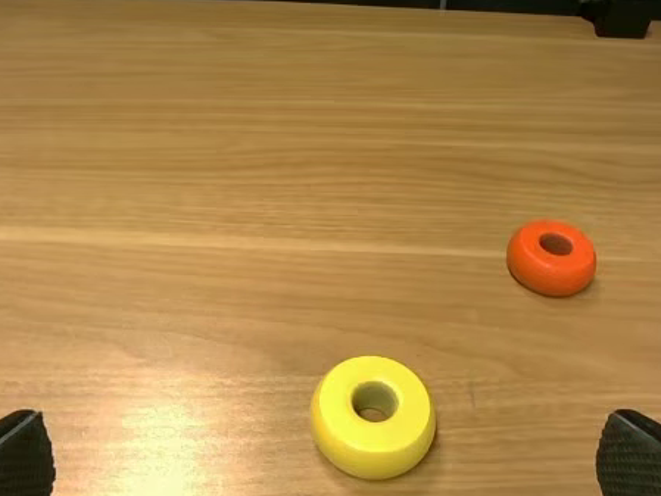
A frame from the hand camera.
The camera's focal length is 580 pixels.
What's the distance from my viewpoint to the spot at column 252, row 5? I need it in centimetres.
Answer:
approx. 56.3 centimetres
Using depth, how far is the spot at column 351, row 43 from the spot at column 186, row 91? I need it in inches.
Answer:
approx. 6.3 inches
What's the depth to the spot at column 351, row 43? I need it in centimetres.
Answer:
approx. 50.6 centimetres
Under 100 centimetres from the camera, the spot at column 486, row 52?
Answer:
yes
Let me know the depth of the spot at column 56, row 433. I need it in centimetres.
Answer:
approx. 22.5 centimetres
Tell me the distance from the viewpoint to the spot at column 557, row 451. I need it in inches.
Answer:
approx. 9.1 inches
